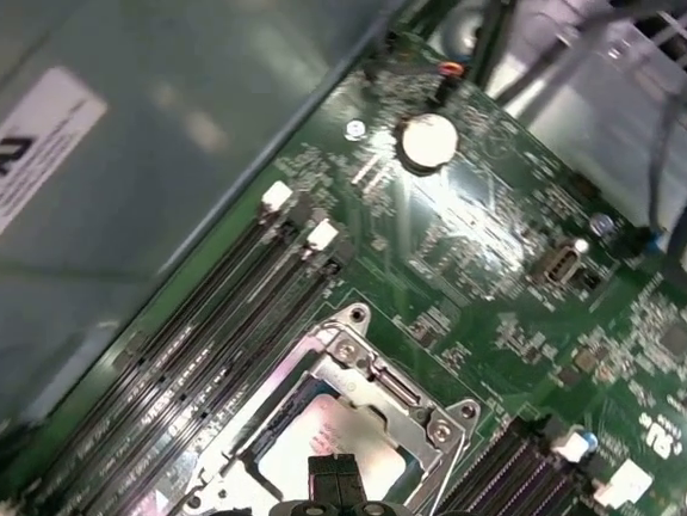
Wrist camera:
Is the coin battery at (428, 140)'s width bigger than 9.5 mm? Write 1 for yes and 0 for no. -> 1
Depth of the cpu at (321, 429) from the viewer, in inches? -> I'd estimate 6.7 in.
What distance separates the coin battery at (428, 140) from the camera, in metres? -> Somewhere near 0.174 m.
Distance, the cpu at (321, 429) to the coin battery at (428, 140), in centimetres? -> Estimated: 11.3 cm.
